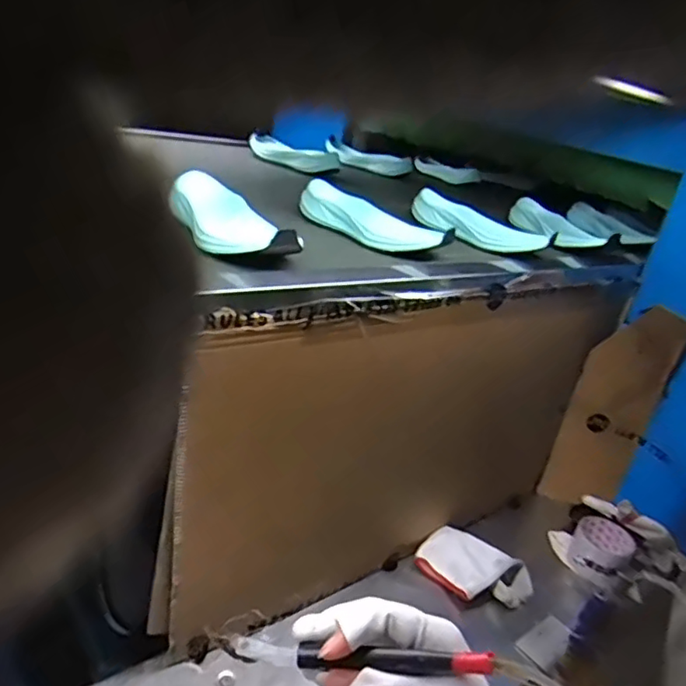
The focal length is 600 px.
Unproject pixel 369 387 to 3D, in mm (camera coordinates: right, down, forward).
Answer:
(34, 58, 785)

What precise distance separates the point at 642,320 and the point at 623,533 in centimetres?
31.4

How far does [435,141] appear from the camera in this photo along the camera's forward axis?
1269 mm

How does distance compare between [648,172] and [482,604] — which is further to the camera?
[648,172]

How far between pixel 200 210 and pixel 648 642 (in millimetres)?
823

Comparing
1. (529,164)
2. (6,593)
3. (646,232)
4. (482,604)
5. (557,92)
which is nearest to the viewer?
(6,593)

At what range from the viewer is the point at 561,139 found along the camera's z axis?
0.988m

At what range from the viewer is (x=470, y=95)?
3.582 ft

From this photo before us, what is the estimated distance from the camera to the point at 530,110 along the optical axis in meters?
0.989

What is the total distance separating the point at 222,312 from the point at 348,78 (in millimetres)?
1028

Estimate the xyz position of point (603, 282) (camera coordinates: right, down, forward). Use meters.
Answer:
(0.370, -0.086, 0.857)

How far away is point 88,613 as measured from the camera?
0.701 meters

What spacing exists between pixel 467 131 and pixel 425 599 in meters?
0.868

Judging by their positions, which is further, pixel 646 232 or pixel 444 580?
pixel 646 232

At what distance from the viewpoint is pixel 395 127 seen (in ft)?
4.364

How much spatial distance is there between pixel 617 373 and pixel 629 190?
29.7 cm

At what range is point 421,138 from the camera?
1.292 meters

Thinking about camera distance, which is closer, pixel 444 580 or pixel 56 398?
pixel 56 398

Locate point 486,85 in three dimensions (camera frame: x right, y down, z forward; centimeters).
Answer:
(24.9, -44.8, 104.4)

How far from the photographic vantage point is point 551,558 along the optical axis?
0.881 meters

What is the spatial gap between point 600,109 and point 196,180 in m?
0.565

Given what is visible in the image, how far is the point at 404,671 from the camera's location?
13.82 inches

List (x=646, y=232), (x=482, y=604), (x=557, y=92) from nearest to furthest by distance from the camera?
(x=482, y=604), (x=557, y=92), (x=646, y=232)
